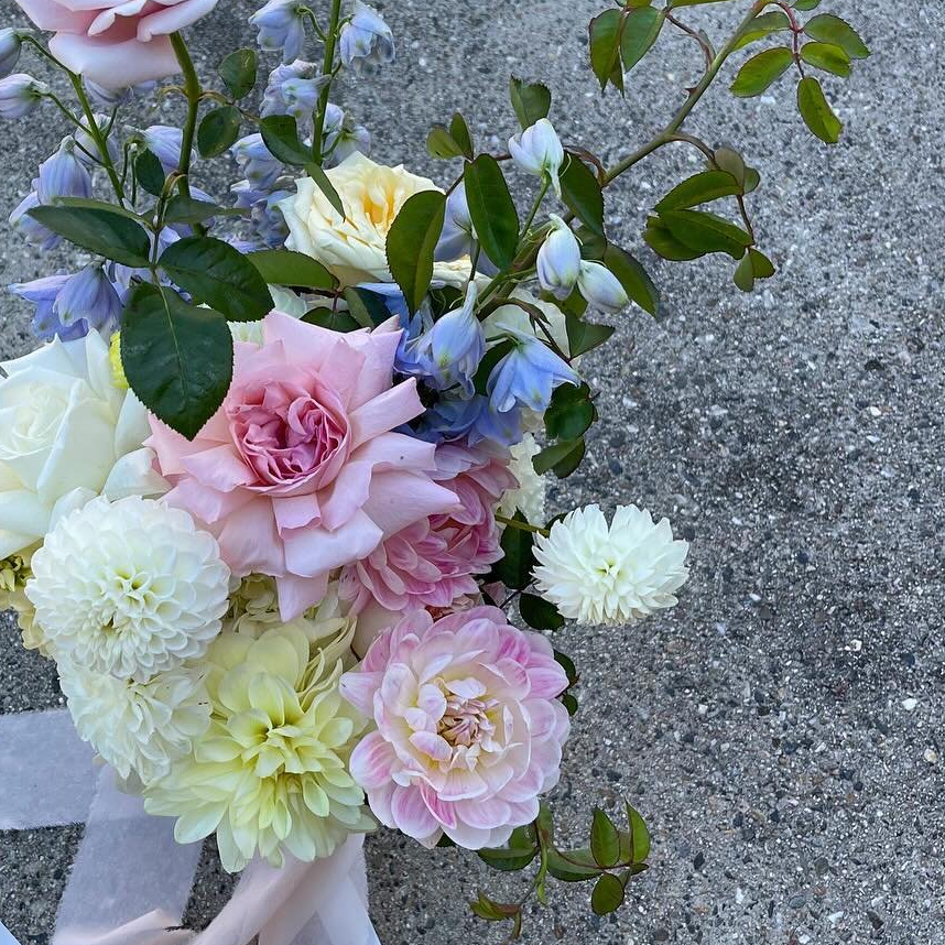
wondering how long the cream pompon dahlia located at (271, 746) is
Answer in centimetres. Format: JSON
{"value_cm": 10.3}
How far should the jaws open to grab the pink rose located at (305, 458)? Answer in centimetres. Format: JSON
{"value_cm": 10.2}
How far is the cream pompon dahlia located at (271, 746) from where the picture was taken? Answer in centimetres. Format: JSON
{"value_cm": 81.6}
Range to the thorny stem located at (729, 42)? Answer in centimetres. Format: JSON
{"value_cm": 85.8}
What's the straight distance from the thorny stem located at (729, 42) over to the bridal bouquet located at (319, 364)? Answer in centimetres. Format: JSON
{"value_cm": 22.5}
